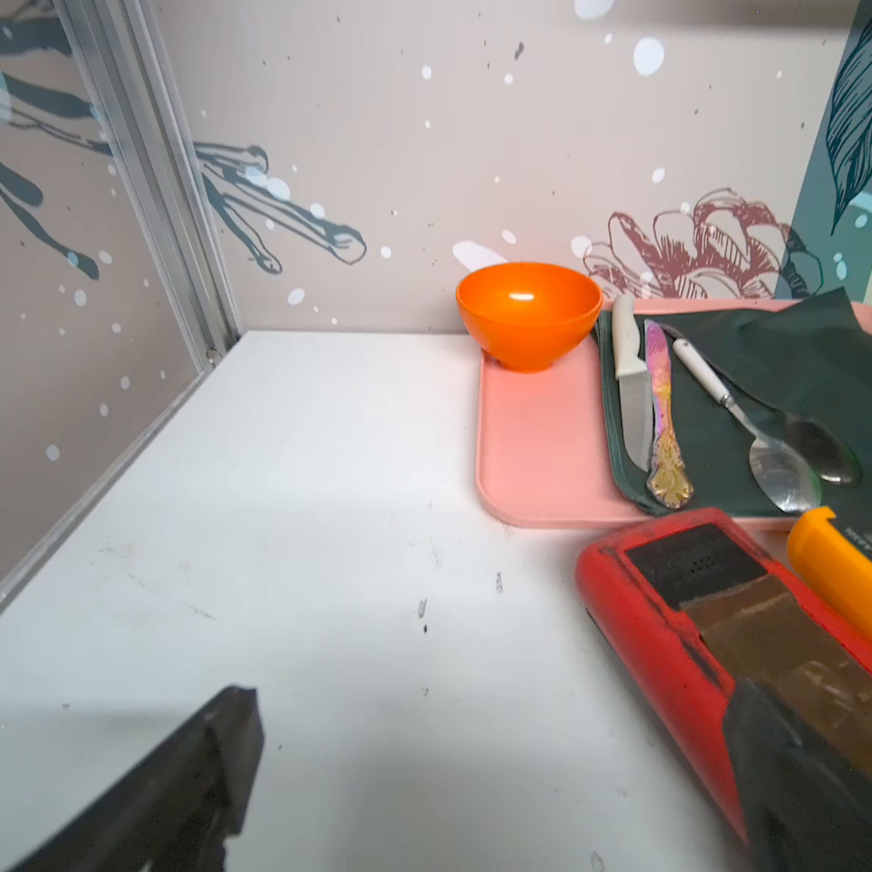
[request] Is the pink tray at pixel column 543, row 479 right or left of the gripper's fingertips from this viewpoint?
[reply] Right.
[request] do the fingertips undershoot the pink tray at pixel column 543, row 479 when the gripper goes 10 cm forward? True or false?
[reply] True.
